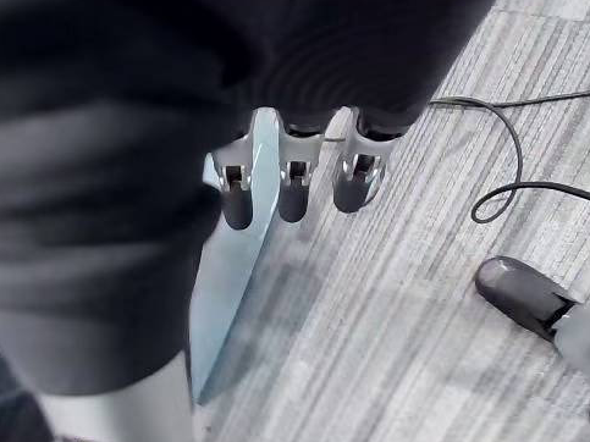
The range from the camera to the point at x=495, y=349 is 51.6 cm.
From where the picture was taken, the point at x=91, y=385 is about 5.1 cm away.
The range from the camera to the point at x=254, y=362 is 68.1 cm.
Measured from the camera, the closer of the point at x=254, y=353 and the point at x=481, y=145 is the point at x=481, y=145.
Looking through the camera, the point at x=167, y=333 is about 5.8 cm away.
